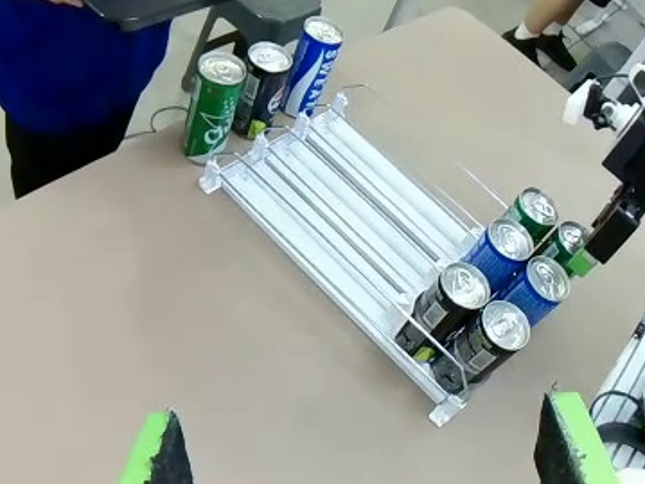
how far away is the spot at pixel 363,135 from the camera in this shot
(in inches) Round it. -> 34 inches
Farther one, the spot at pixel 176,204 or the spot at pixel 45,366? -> The spot at pixel 176,204
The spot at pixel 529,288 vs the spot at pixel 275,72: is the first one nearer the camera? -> Yep
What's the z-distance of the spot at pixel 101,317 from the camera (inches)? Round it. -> 24 inches
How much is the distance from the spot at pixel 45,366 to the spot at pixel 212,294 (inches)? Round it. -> 7 inches
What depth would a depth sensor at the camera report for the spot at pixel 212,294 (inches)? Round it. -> 26 inches
